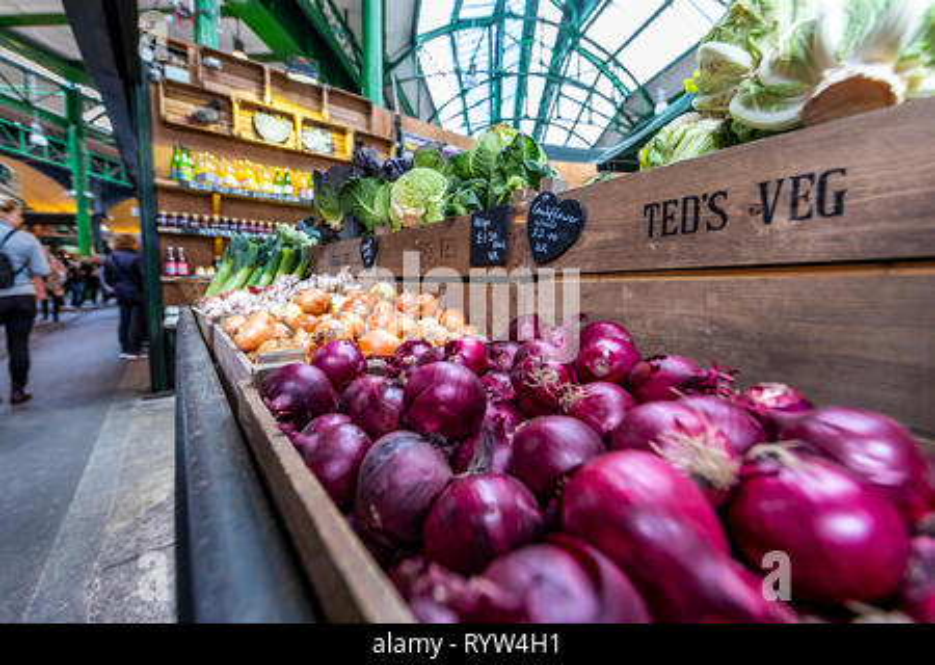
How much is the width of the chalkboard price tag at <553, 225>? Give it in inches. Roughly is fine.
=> 5
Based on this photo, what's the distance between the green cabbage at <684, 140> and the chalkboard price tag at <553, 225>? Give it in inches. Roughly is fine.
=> 10
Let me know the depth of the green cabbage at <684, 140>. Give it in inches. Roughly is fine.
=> 34
